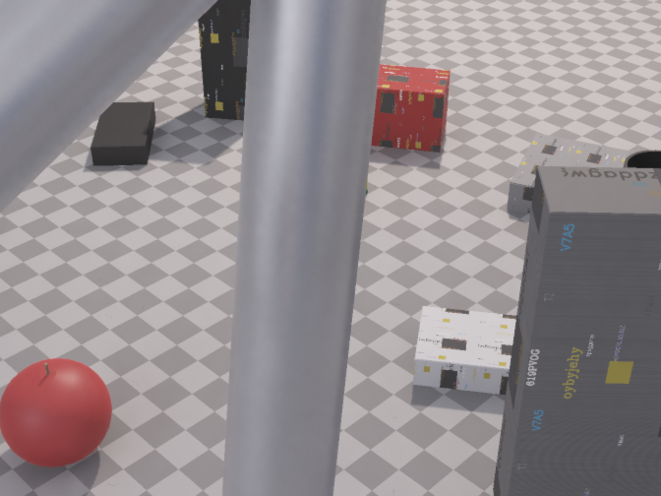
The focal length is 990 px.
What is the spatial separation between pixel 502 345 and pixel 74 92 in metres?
0.61

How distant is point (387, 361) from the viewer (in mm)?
878

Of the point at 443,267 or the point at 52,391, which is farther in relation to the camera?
the point at 443,267

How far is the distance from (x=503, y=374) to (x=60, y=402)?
1.168ft

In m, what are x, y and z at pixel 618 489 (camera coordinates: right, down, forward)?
(0.197, 0.165, 0.675)

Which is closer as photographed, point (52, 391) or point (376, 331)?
point (52, 391)

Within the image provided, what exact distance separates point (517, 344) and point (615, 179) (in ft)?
0.44

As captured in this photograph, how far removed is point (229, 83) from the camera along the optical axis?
123.4 centimetres

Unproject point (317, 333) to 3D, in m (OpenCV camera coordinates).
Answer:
(-0.005, 0.030, 0.354)

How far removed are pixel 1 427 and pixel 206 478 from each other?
15.7 cm

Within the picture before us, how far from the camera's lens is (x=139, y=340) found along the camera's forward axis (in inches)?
35.52

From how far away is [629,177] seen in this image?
58.4cm

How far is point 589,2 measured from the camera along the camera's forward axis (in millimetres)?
1614

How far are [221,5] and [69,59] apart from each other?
0.92 m

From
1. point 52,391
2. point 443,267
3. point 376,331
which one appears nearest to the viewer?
point 52,391

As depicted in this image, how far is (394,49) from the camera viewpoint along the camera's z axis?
1450 millimetres

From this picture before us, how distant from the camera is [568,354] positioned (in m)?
0.61

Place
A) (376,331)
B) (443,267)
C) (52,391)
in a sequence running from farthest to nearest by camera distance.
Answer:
(443,267), (376,331), (52,391)

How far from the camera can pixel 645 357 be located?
0.61m

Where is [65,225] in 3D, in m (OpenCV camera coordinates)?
(-0.281, -0.023, 1.058)

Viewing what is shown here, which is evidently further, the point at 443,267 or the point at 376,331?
the point at 443,267

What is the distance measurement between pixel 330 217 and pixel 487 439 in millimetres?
505

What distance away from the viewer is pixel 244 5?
117.4 centimetres
